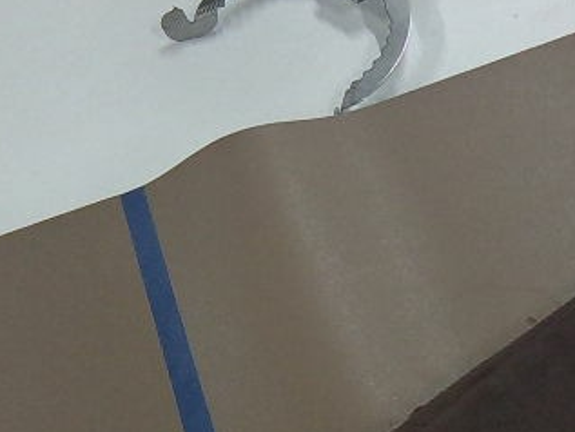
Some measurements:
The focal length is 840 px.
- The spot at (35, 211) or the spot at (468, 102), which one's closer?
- The spot at (468, 102)
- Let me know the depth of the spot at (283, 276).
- Approx. 31.6cm
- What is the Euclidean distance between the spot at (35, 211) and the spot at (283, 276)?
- Approx. 22.8cm
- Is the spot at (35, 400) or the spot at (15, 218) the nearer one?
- The spot at (35, 400)
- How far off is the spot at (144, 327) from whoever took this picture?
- Approx. 31.4cm
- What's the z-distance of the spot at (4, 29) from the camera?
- Approx. 58.8cm
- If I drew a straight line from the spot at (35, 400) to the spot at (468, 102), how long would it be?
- Approx. 20.4cm
